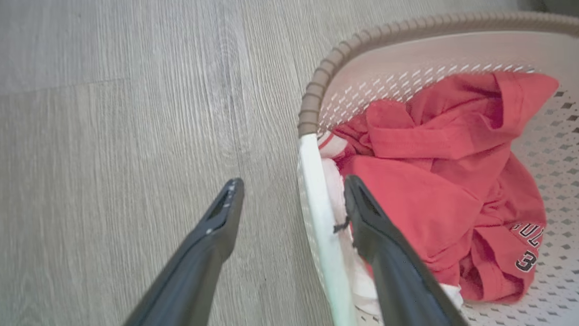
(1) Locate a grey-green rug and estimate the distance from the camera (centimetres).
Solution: No grey-green rug in view
